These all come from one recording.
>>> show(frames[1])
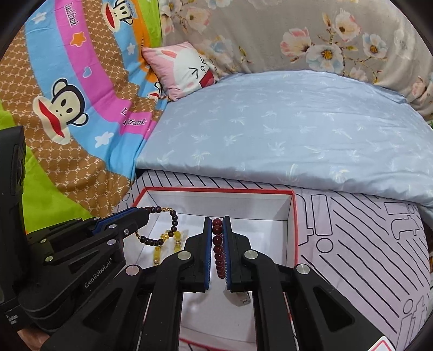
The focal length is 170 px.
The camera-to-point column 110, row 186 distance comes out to 391 mm.
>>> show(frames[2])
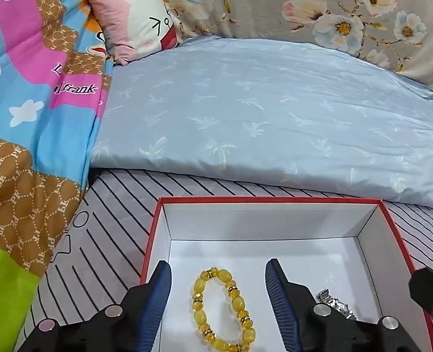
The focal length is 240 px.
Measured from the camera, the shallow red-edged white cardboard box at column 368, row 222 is 228 mm away.
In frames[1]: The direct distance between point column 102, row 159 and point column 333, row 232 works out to 524 mm.
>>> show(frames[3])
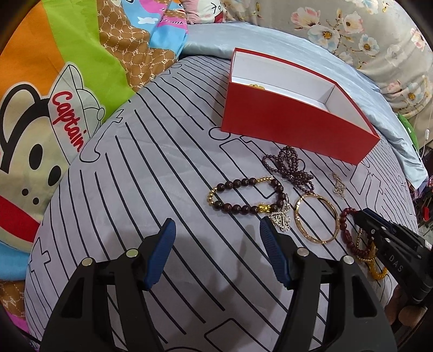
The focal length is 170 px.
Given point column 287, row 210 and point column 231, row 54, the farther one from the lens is point column 231, row 54.
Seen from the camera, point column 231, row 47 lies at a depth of 325 mm.
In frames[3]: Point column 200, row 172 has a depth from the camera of 160 mm.
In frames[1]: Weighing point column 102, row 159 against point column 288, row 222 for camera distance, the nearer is point column 288, row 222.
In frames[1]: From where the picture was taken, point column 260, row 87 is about 623 mm away.
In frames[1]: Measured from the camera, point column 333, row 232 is 192 mm away.
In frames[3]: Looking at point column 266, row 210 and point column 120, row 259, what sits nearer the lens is point column 120, row 259.
